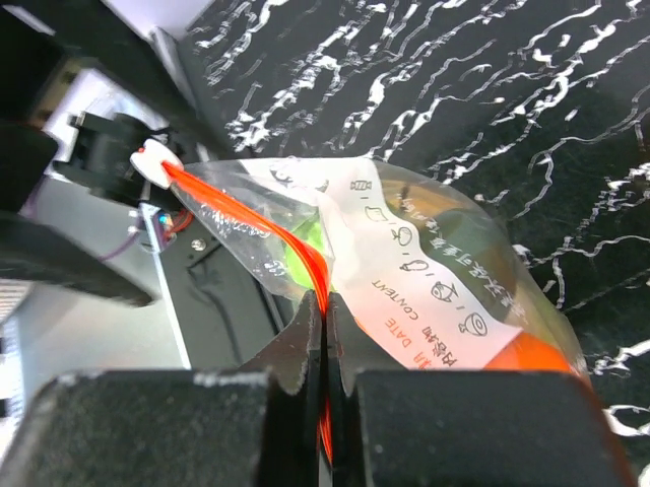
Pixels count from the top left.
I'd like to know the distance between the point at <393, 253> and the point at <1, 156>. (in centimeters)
16.7
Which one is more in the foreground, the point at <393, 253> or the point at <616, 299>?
point at <393, 253>
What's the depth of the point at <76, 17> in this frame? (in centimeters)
12.9
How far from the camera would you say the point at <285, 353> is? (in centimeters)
8.7
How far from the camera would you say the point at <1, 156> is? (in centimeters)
16.3
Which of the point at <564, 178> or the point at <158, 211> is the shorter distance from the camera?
point at <564, 178>
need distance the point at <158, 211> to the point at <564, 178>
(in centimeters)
47.8
